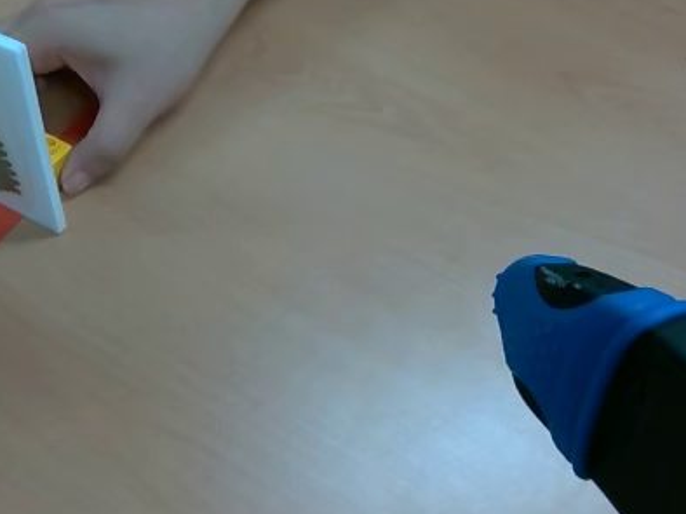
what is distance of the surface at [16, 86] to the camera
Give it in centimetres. About 25.5 centimetres from the camera.
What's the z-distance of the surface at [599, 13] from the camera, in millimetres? It's 510 millimetres away.
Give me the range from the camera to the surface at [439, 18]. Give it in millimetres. 475 millimetres, roughly.
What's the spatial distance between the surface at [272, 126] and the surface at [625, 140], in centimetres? Straight line: 22.4 centimetres.
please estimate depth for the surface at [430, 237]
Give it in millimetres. 374 millimetres, roughly.
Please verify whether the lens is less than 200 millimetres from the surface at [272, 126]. No.
